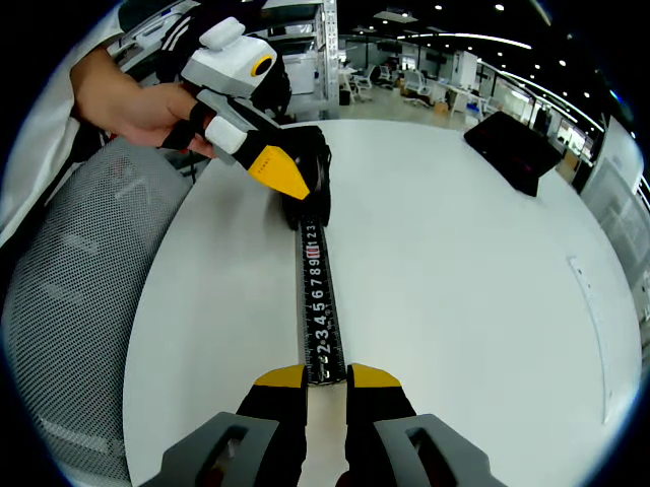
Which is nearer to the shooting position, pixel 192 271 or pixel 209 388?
pixel 209 388

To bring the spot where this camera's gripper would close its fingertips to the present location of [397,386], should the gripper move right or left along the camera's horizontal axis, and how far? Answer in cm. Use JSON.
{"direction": "right", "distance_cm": 2.7}

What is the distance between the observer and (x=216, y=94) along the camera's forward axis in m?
0.131

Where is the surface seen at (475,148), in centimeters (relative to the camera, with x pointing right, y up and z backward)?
(33.7, 24.8, -35.7)

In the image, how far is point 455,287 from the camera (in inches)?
6.40

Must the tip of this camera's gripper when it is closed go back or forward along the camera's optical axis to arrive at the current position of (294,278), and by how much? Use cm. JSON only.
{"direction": "forward", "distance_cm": 4.8}

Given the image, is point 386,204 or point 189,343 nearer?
point 189,343

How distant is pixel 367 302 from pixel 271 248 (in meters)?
0.099

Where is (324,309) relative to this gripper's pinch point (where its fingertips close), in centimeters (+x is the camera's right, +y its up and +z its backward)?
(-0.6, 2.6, -1.7)

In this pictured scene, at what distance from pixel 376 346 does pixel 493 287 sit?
13.0 centimetres

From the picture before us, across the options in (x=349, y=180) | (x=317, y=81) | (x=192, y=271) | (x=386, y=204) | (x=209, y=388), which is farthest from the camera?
(x=317, y=81)

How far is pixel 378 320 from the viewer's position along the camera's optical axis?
0.495ft

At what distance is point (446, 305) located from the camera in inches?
6.06

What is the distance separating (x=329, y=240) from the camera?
19.6cm

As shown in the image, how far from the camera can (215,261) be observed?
187 mm

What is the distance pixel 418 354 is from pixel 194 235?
251 mm

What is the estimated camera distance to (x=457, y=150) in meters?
0.328

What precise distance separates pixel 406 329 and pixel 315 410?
8.7cm

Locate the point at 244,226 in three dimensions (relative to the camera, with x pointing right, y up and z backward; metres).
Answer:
(-0.089, 0.033, -0.215)

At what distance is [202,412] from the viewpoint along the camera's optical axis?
106mm

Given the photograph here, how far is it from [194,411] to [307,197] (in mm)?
205

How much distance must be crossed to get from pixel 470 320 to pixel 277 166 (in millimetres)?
198

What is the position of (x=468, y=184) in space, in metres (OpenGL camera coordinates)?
(0.208, 0.108, -0.255)

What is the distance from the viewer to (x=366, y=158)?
286mm

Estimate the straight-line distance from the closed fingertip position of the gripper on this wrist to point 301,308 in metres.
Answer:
0.048

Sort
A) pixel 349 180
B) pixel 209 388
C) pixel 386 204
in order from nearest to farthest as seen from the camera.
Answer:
pixel 209 388 → pixel 386 204 → pixel 349 180

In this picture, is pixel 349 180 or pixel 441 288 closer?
pixel 441 288
